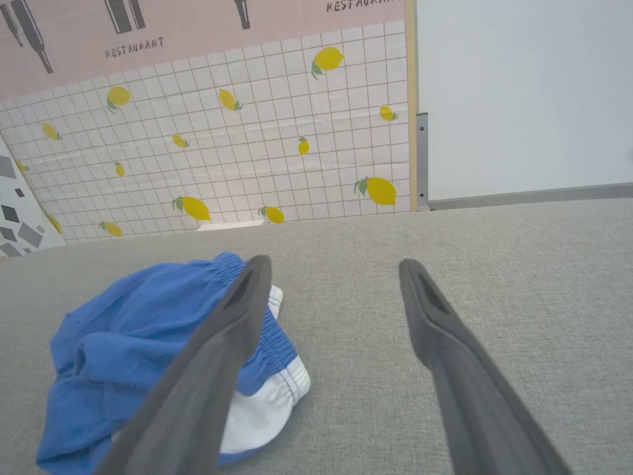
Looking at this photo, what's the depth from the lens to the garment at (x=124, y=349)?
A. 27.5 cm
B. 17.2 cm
B. 17.2 cm
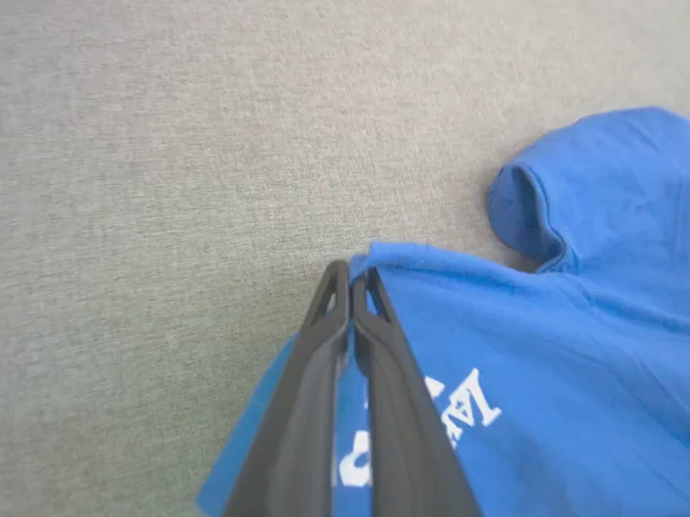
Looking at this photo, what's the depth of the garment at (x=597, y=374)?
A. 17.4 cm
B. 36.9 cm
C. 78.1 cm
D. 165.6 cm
A. 17.4 cm
